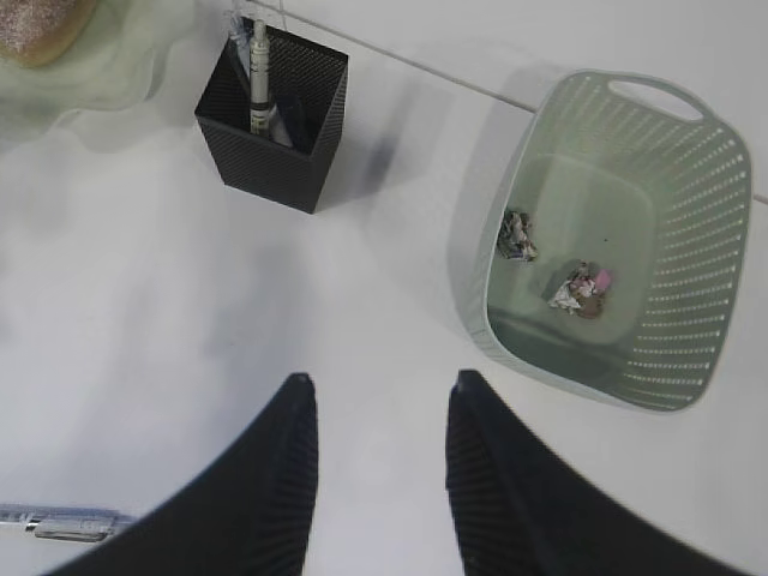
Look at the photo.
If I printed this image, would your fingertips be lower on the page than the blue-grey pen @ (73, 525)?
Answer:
No
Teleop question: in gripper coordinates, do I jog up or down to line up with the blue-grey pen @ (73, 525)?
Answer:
Down
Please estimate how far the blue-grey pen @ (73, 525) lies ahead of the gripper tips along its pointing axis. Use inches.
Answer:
Approx. 7.0 in
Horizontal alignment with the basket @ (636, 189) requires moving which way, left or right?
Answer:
Right
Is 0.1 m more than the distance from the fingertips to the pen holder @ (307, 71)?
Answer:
No
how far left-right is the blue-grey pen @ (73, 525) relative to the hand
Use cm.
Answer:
Left 19.1 cm
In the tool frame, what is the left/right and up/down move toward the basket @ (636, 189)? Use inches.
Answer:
Right 8.3 in / down 2.7 in
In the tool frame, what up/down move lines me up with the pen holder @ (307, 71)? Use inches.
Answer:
Up 1.1 in
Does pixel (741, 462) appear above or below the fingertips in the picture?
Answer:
Below
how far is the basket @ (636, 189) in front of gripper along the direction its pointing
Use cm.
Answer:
Approx. 35.3 cm
